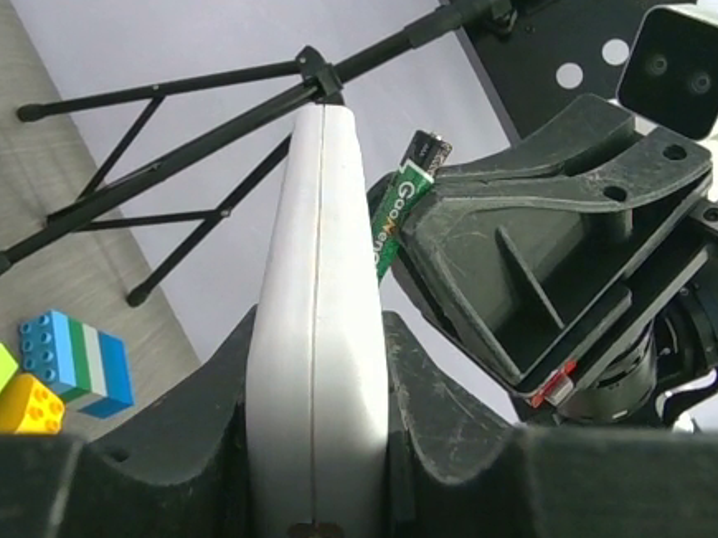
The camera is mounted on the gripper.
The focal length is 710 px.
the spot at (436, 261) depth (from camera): 7.5 in.
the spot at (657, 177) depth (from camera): 9.1 in.
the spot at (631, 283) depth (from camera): 9.8 in.
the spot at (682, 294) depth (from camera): 11.8 in.
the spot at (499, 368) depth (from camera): 8.8 in.
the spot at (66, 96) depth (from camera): 33.1 in.
